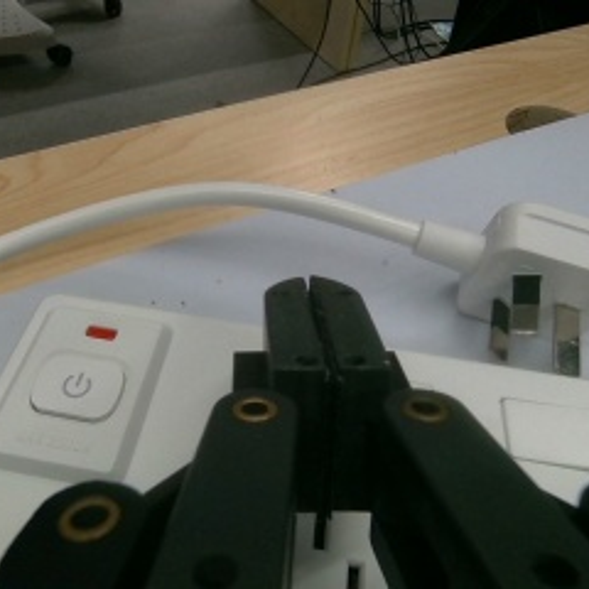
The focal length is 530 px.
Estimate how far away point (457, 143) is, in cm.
25.9
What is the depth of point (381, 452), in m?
0.070
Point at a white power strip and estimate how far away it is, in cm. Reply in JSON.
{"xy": [116, 374], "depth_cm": 11.1}
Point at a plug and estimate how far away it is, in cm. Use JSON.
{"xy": [550, 263], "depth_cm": 13.1}
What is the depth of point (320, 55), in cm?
155.5
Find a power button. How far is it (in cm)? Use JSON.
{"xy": [77, 386], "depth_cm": 10.8}
